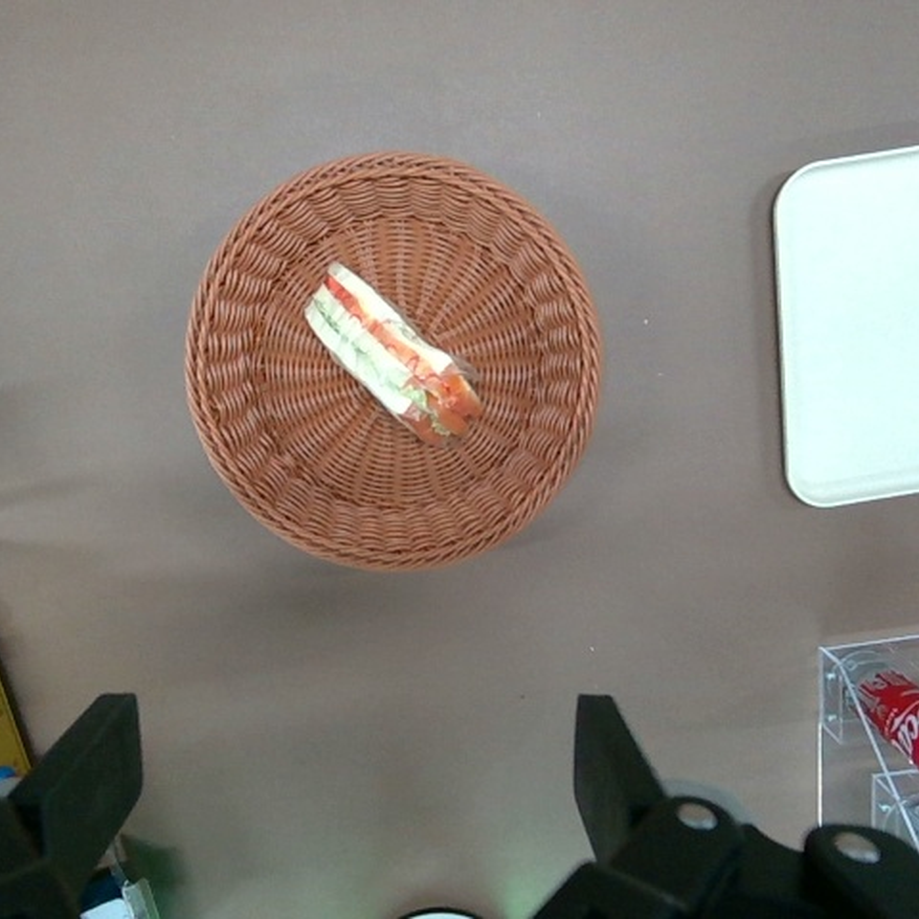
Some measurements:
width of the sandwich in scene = 4.6 cm
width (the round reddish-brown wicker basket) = 29.2 cm
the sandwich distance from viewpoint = 47.0 cm
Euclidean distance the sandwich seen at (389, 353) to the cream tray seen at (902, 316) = 41.1 cm
